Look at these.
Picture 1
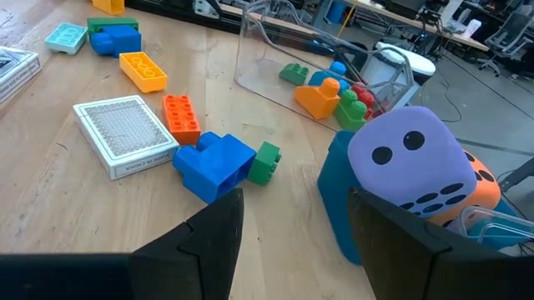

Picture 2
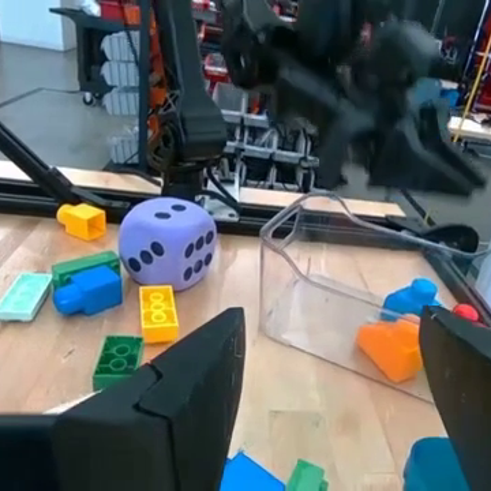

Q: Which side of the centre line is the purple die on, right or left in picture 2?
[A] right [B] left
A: B
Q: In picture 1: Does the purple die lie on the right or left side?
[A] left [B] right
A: B
